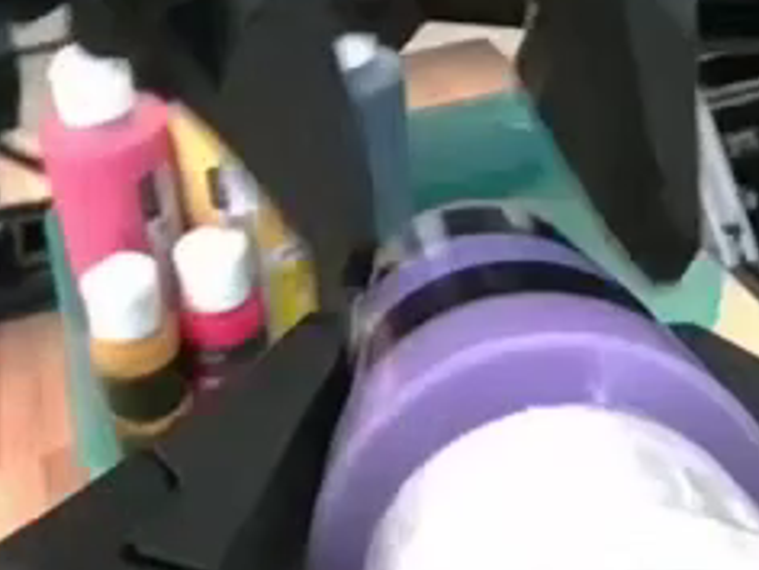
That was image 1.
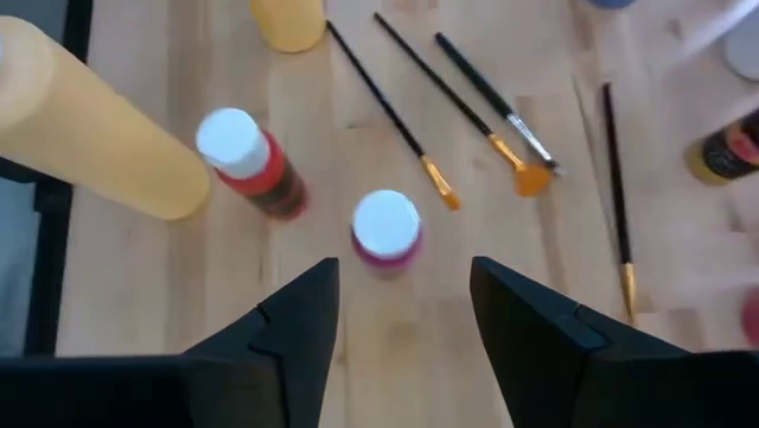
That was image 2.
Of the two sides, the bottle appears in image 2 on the left.
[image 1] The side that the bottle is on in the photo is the left.
